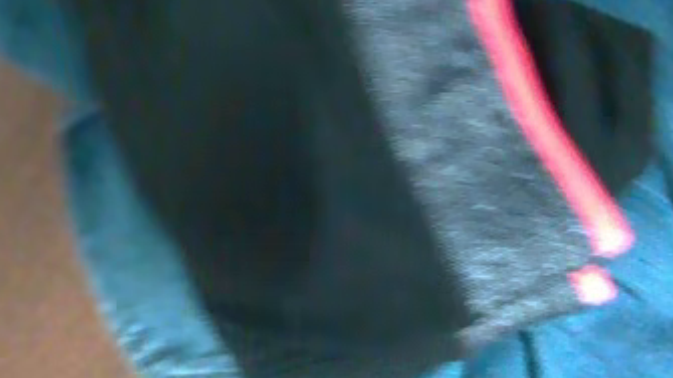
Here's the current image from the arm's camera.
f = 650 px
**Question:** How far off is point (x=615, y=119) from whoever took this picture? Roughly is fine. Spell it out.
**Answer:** One hundred ninety-seven millimetres.

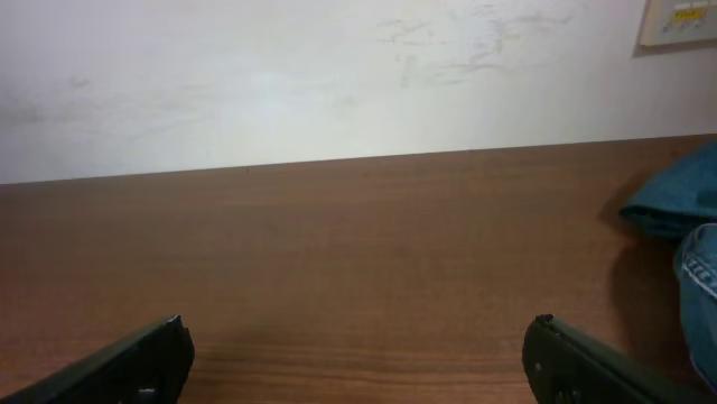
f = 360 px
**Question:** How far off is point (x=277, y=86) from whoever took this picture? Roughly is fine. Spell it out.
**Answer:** Five hundred eighty-one millimetres.

